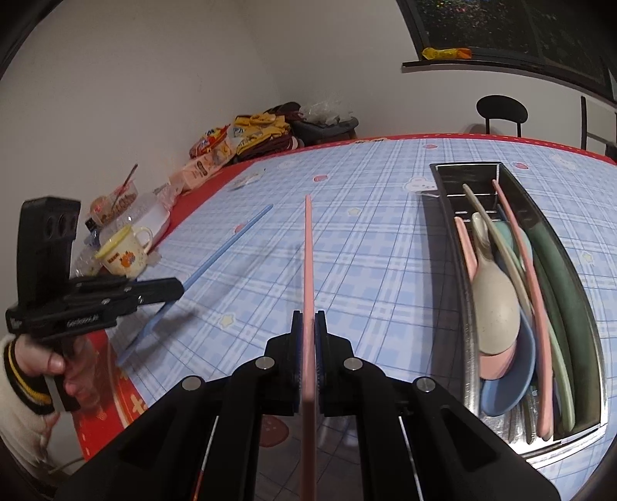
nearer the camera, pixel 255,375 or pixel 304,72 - Pixel 255,375.
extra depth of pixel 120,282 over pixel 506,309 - 7.1 centimeters.
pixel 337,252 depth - 24.1 centimeters.
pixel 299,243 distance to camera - 27.4 centimeters.
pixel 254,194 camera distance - 45.8 centimeters.
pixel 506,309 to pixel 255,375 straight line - 13.7 centimeters.
